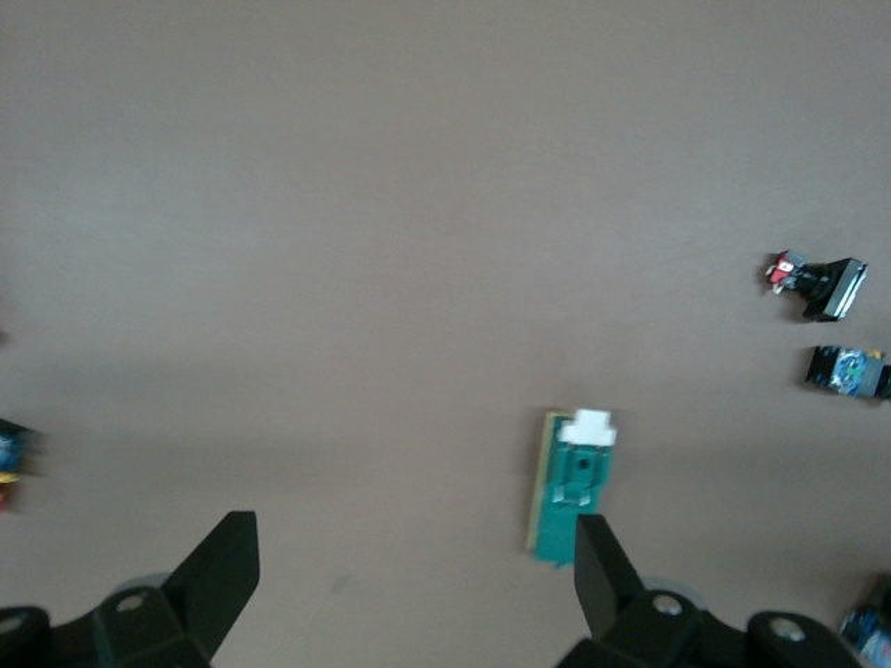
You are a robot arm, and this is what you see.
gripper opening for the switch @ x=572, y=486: 54 millimetres
